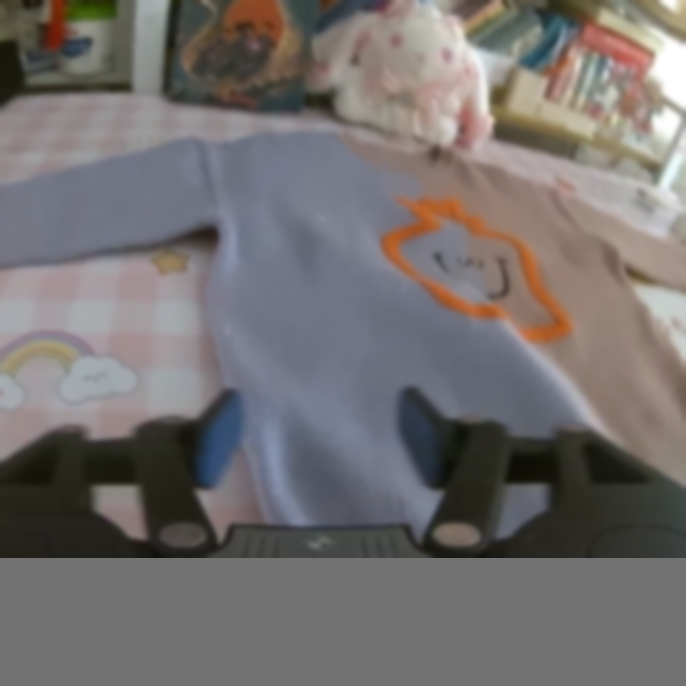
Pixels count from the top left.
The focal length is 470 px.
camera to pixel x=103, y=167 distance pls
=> About 356 mm.
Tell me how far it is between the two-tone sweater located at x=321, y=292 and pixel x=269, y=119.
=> About 310 mm.
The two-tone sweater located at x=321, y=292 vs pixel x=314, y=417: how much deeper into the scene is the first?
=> About 68 mm.
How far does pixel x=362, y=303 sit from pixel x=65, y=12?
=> About 568 mm.
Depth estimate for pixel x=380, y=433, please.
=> About 219 mm.
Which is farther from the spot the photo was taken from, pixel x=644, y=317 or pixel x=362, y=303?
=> Pixel x=644, y=317.
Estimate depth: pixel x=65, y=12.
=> About 471 mm.
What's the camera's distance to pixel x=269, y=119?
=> About 516 mm.
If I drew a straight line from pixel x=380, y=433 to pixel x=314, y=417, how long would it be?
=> About 33 mm.
